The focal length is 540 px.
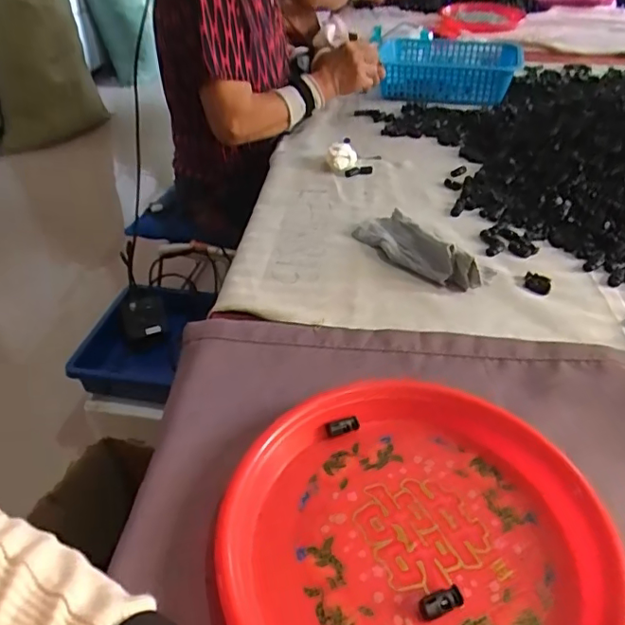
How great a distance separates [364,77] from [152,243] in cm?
53.8

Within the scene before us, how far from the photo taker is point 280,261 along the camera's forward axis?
657 millimetres

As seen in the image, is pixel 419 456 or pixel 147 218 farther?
pixel 147 218

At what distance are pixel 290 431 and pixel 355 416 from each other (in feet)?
0.19

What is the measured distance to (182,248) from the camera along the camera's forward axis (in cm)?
110.3

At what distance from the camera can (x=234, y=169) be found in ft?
3.23

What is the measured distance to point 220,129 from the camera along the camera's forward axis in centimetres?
88.7

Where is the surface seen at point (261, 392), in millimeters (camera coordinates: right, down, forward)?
(-47, 74, 498)

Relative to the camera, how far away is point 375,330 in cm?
55.3

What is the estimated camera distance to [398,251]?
653 millimetres

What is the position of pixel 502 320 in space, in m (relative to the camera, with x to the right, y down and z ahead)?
(0.196, 0.008, 0.560)

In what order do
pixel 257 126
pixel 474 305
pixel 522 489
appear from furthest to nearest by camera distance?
pixel 257 126, pixel 474 305, pixel 522 489

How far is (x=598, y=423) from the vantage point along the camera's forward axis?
449mm

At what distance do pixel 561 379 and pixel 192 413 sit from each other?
33.4cm

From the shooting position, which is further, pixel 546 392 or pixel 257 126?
pixel 257 126

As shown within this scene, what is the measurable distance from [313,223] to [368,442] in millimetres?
363

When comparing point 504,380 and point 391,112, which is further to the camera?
point 391,112

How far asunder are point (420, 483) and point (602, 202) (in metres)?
0.50

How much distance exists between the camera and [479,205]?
757mm

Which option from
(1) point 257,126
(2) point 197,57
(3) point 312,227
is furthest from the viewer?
(1) point 257,126

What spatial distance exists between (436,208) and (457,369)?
310 millimetres

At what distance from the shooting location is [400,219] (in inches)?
27.56

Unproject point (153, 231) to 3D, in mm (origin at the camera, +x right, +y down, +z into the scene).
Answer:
(-338, -172, 1153)
